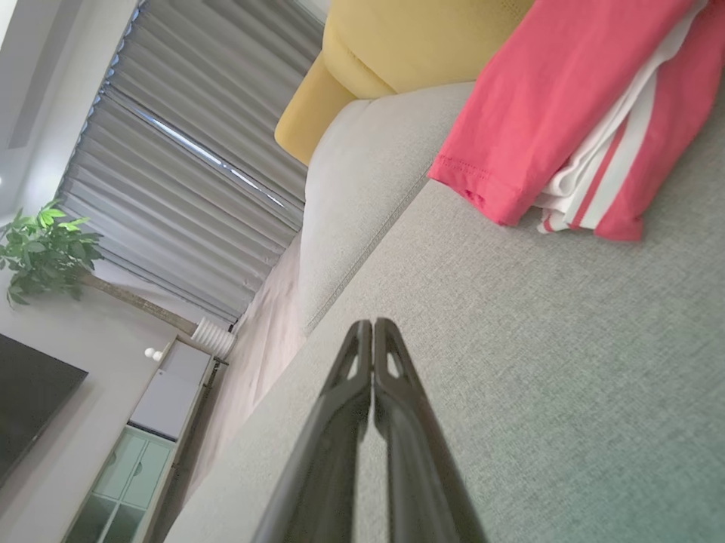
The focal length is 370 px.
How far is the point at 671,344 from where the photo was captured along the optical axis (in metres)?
0.129

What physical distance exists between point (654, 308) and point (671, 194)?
5.6cm

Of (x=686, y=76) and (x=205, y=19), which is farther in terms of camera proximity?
(x=205, y=19)

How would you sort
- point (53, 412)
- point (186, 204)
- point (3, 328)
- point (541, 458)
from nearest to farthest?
point (541, 458), point (53, 412), point (3, 328), point (186, 204)

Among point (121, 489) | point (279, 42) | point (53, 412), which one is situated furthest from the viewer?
point (279, 42)

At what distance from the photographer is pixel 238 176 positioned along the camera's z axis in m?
3.602

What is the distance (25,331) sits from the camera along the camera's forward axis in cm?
257.4

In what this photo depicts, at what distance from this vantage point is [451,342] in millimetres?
218

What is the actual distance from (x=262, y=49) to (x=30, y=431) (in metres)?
3.199

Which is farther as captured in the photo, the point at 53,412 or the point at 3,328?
the point at 3,328

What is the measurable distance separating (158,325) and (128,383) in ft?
2.640

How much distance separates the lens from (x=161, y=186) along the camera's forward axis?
356.9cm

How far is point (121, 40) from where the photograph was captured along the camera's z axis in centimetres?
305.8

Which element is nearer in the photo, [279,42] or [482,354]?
[482,354]

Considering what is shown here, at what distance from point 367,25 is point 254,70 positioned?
2724 mm

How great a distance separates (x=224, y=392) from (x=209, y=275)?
1.683 metres

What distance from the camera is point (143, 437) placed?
2140 mm

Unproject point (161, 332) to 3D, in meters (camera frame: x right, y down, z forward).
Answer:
(-1.853, 0.568, 3.400)

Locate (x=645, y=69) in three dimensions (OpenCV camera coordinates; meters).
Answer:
(0.124, -0.089, 0.163)

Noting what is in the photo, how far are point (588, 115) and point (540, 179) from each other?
34 millimetres

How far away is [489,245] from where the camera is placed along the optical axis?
24.1 cm

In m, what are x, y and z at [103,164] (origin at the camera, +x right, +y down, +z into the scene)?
(-2.351, -0.968, 3.437)

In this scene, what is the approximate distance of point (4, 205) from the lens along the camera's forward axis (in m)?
3.260
